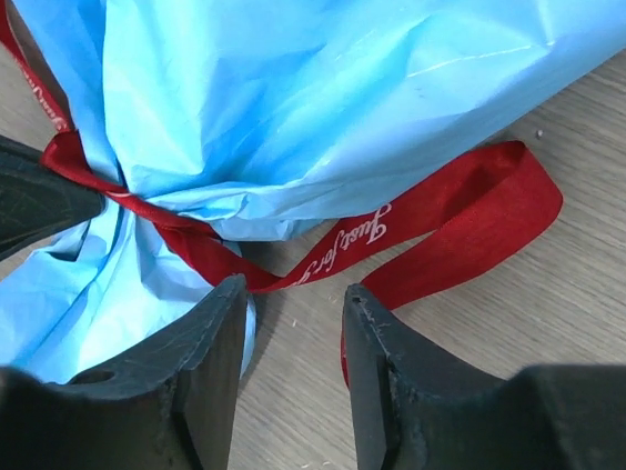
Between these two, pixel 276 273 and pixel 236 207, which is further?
pixel 276 273

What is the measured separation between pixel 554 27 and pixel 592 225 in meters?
0.106

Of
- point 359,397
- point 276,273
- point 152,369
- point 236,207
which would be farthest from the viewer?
point 276,273

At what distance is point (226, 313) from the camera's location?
11.2 cm

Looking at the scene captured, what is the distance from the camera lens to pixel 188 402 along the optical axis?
0.074 meters

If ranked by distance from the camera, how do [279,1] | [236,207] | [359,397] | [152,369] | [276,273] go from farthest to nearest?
[276,273], [236,207], [279,1], [359,397], [152,369]

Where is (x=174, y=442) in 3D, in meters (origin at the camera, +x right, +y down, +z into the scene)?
(-0.020, 0.029, 0.067)

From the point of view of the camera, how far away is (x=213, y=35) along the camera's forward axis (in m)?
0.143

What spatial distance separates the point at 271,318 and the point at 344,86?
131mm

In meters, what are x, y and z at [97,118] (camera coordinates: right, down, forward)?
(-0.077, -0.042, 0.169)

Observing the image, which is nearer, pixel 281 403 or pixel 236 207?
pixel 236 207

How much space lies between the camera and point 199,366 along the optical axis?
3.25 inches

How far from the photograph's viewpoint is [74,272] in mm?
221

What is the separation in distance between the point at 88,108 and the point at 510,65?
0.138 m

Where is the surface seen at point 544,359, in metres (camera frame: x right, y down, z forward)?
(0.096, 0.052, 0.200)

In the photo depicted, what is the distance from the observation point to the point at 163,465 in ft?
0.206

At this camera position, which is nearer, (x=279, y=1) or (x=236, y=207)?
(x=279, y=1)

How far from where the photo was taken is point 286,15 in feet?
0.466

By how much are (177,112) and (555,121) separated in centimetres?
14.8

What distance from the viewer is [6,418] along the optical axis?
3.4 centimetres

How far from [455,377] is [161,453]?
4.4 centimetres

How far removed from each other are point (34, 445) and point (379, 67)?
127 mm

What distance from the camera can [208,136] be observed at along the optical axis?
0.155 m
